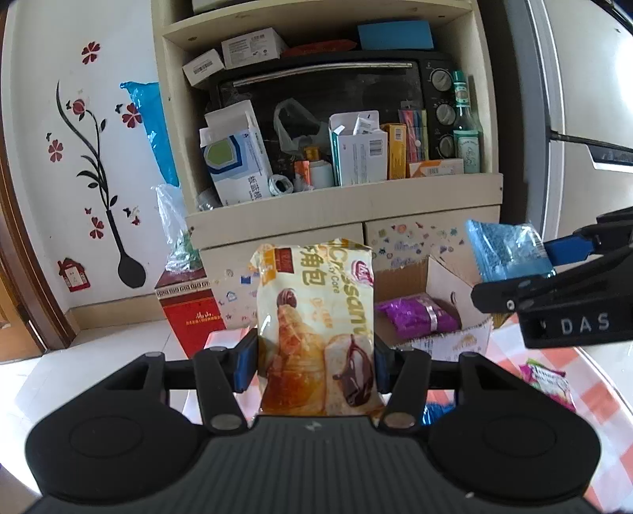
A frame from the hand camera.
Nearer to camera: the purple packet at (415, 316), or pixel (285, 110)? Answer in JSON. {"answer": "purple packet at (415, 316)"}
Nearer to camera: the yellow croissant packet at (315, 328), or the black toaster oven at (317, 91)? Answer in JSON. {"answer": "yellow croissant packet"}
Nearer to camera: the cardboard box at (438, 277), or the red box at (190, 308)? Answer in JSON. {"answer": "cardboard box"}
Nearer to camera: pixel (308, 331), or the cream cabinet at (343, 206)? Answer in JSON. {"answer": "pixel (308, 331)"}
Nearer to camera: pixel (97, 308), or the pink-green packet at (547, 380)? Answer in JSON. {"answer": "pink-green packet at (547, 380)"}
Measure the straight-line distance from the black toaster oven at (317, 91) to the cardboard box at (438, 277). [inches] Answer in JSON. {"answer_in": 14.5}
